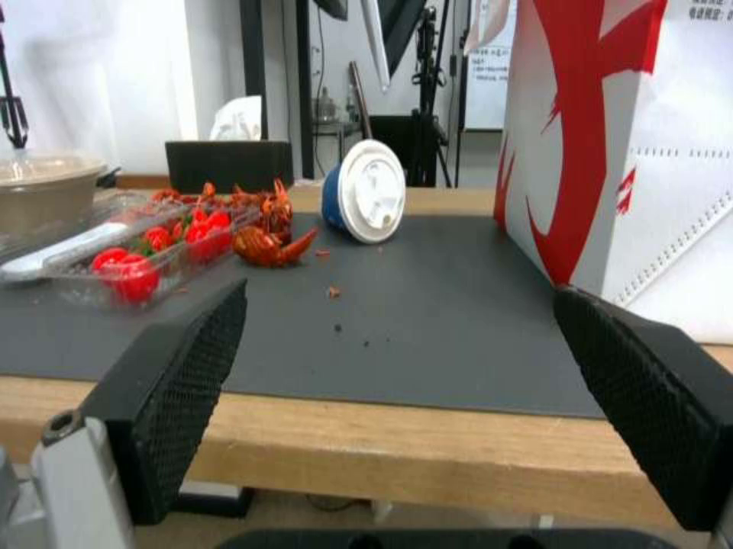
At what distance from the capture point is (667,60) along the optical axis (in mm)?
213

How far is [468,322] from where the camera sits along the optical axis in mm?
279

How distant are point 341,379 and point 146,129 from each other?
2.610 feet

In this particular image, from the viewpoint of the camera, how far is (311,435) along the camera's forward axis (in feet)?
0.608

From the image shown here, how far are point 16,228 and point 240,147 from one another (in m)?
0.368

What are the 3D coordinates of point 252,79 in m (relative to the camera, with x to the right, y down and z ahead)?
(-0.294, -0.372, 0.931)

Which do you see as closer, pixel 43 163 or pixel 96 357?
pixel 96 357

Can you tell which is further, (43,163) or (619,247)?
(43,163)

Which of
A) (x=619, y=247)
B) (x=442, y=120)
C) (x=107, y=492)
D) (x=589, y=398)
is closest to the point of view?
(x=107, y=492)

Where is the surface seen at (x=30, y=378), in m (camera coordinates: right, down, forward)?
(-0.222, 0.050, 0.241)

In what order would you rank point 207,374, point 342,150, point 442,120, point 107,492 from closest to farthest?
point 107,492, point 207,374, point 342,150, point 442,120

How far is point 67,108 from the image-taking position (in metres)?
0.842

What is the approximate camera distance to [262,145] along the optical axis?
2.374 ft

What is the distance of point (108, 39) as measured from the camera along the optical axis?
79.6cm

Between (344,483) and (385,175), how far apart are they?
315 mm

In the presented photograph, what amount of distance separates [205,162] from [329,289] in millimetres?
528

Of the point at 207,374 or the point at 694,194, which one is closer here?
the point at 207,374

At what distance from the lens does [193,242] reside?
1.171ft

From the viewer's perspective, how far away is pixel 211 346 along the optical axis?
0.322 feet

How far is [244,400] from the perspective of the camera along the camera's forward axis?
0.688ft

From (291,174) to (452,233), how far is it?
0.457 metres

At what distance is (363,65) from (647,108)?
8.590 feet

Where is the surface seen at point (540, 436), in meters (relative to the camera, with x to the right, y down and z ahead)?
(0.084, 0.059, 0.181)
